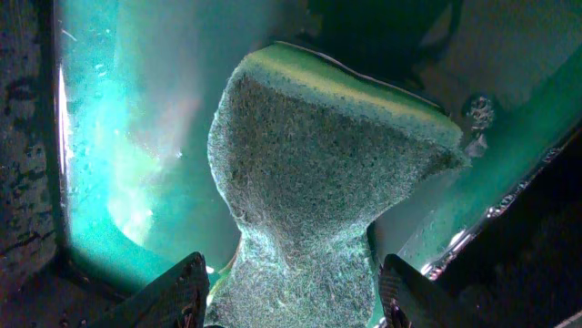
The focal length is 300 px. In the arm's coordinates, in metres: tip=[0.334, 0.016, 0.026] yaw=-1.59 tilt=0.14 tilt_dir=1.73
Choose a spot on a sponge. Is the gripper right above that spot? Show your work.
Sponge: at (317, 164)
Spot straight below the gripper: (292, 258)
Error right in the picture ≈ 0.007 m
Error up in the picture ≈ 0.037 m
Picture right, in the arm's axes = (cos(yaw), sin(yaw)) = (cos(-1.59), sin(-1.59)) = (-0.019, -1.000)
Picture up, in the arm's axes = (-sin(yaw), cos(yaw)) = (1.000, -0.019)
Move = error right · picture right + error up · picture up = 0.007 · (-0.019, -1.000) + 0.037 · (1.000, -0.019) = (0.037, -0.008) m
Goal = tip + move = (0.334, 0.016) + (0.037, -0.008) = (0.371, 0.008) m
Length of the move = √(0.037² + (-0.008)²) = 0.038 m
Lined up (within 0.02 m)? 0.038 ≥ 0.02, so no
